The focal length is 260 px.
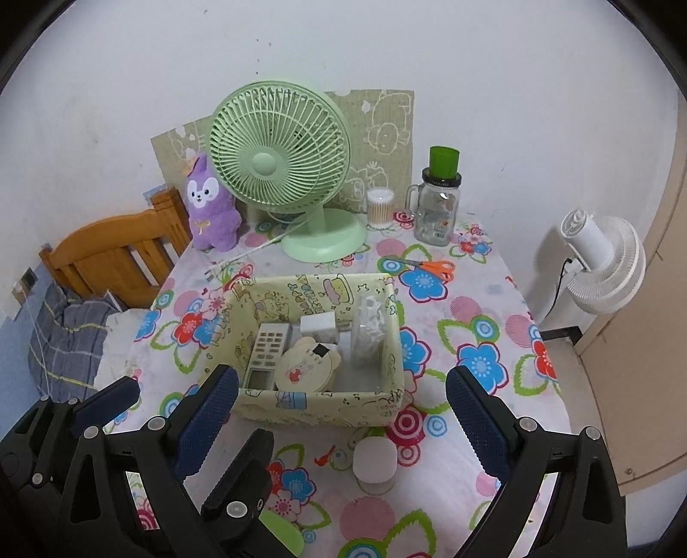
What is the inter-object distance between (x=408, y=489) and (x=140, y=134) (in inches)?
33.24

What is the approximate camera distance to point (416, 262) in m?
0.46

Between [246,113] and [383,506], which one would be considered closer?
[383,506]

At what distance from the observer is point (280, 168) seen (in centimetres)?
31.5

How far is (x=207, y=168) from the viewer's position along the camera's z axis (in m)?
0.47

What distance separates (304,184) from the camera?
1.097 ft

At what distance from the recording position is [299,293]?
0.33 metres

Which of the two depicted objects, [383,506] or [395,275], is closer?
[383,506]

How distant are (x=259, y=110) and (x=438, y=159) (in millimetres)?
289

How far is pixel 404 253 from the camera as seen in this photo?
0.48 m

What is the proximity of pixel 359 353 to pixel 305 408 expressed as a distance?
108 mm

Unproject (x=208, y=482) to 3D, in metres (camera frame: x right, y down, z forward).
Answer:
(-0.164, 0.232, 0.233)

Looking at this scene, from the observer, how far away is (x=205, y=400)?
8.1 cm

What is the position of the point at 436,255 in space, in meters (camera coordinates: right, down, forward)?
(0.178, -0.072, 0.474)

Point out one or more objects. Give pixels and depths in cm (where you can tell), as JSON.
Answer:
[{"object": "wooden chair", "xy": [116, 253], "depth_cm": 63.7}, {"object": "white remote", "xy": [266, 352], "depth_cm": 33.0}, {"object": "white fan", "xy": [601, 266]}, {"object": "small white jar", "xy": [375, 466], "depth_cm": 23.5}, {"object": "yellow box", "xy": [318, 406], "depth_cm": 21.4}, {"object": "white charger", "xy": [320, 326], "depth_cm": 32.8}]

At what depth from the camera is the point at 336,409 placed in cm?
22.0

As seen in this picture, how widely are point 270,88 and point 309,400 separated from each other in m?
0.35

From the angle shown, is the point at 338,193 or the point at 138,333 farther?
the point at 338,193
